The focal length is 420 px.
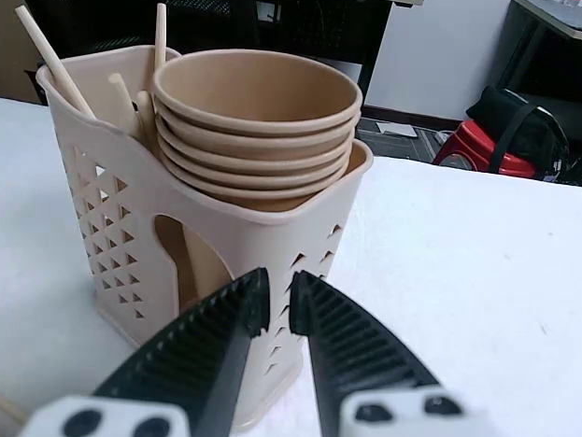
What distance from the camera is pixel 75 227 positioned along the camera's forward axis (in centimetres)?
33.5

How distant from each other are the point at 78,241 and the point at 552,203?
46.8 centimetres

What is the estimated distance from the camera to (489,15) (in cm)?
171.1

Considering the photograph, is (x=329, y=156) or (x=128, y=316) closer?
(x=329, y=156)

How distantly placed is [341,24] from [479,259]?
1.399 metres

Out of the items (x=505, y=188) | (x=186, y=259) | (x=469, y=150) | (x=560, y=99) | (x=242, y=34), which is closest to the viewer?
(x=186, y=259)

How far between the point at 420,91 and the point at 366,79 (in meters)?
0.391

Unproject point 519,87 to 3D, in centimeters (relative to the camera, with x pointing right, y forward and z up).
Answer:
(93.8, 171.7, 53.8)

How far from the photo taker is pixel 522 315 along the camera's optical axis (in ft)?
1.078

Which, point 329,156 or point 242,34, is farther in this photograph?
point 242,34

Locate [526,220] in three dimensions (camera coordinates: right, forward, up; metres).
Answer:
(0.240, 0.427, -0.002)

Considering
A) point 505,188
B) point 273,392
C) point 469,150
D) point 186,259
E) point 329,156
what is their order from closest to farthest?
point 329,156, point 186,259, point 273,392, point 505,188, point 469,150

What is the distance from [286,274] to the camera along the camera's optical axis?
160mm

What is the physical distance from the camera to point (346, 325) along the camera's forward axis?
4.19 inches

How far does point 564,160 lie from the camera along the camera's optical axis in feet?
3.899

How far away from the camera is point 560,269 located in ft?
1.234

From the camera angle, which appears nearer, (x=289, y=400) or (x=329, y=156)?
(x=329, y=156)

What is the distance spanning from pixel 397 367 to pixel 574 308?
0.330 metres

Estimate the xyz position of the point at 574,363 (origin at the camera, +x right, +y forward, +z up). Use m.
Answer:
(0.204, 0.299, -0.104)

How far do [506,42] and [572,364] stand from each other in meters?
1.848

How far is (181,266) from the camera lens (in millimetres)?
189

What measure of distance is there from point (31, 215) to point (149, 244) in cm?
21.0

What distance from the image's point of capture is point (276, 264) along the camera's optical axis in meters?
0.152
